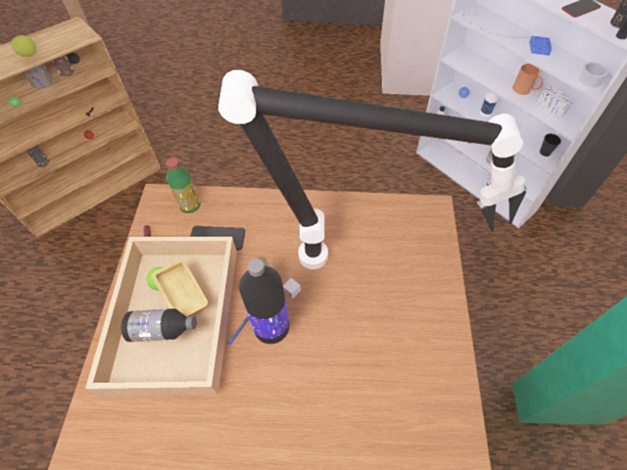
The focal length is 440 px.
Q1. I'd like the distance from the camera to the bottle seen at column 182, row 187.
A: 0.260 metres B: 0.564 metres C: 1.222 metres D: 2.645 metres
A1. C: 1.222 metres

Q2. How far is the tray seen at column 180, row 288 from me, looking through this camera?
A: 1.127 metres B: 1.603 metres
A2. A: 1.127 metres

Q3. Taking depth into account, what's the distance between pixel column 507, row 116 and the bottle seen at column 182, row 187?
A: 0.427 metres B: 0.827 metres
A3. B: 0.827 metres

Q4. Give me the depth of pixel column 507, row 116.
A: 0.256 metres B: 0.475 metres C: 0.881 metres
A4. C: 0.881 metres

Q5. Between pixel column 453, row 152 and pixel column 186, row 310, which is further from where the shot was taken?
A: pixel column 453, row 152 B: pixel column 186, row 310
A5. A: pixel column 453, row 152

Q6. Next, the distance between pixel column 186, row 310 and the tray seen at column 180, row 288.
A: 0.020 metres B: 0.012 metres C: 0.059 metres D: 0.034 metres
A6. C: 0.059 metres

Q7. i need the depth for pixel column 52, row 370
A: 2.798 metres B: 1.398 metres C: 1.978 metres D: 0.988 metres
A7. C: 1.978 metres

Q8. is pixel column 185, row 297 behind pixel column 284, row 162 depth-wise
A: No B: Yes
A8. B: Yes

